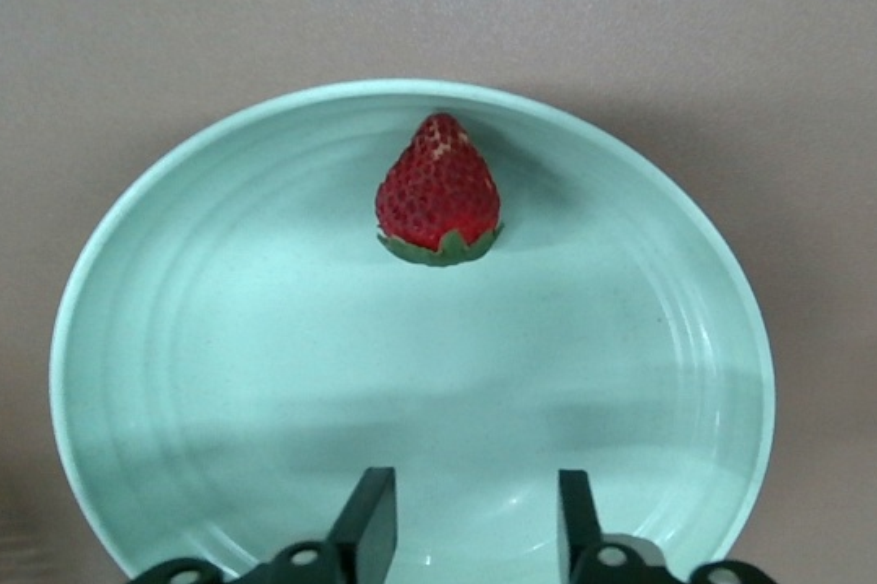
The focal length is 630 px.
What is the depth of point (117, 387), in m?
0.18
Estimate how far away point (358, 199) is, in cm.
17.1
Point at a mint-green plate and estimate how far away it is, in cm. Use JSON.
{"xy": [246, 357], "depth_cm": 18.8}
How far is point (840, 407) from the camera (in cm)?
20.4
